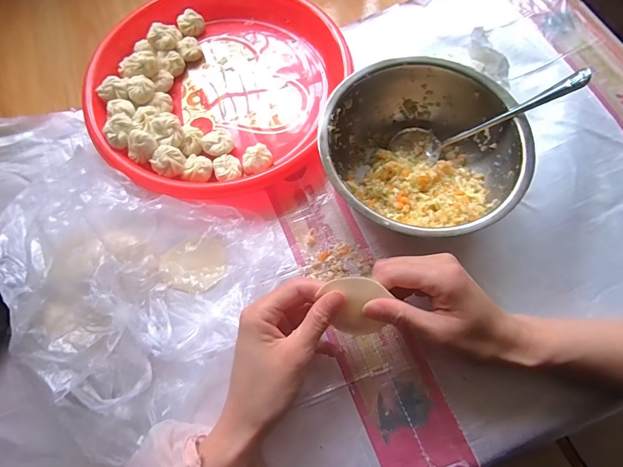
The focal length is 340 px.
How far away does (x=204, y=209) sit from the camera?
13.10 inches

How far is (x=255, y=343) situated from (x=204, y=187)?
0.181 metres

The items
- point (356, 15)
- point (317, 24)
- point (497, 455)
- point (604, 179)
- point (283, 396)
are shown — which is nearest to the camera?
point (283, 396)

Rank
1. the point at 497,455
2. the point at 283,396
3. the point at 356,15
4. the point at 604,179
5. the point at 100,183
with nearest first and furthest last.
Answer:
the point at 283,396 → the point at 497,455 → the point at 100,183 → the point at 604,179 → the point at 356,15

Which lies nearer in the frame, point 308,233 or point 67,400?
point 67,400

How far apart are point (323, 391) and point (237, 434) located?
90 mm

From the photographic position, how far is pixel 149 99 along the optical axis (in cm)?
39.5

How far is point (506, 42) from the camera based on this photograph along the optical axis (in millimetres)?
441

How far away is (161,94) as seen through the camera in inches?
16.00

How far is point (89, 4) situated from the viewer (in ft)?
1.617

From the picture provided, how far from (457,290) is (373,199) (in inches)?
5.73

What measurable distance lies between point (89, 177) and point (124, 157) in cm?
5.0

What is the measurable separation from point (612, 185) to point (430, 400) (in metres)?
0.299

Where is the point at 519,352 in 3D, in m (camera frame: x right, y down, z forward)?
(0.156, 0.090, 0.259)

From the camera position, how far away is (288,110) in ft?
1.351

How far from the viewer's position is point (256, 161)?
0.364 metres

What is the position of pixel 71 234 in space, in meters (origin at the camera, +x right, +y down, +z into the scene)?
(-0.188, 0.001, 0.270)

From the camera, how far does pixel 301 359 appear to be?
25.1cm

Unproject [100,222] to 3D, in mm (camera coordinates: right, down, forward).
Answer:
(-172, -9, 281)

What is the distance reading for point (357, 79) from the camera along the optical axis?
336mm

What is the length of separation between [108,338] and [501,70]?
0.466 m

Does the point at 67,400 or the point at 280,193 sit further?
the point at 280,193

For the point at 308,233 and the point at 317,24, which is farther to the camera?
the point at 317,24
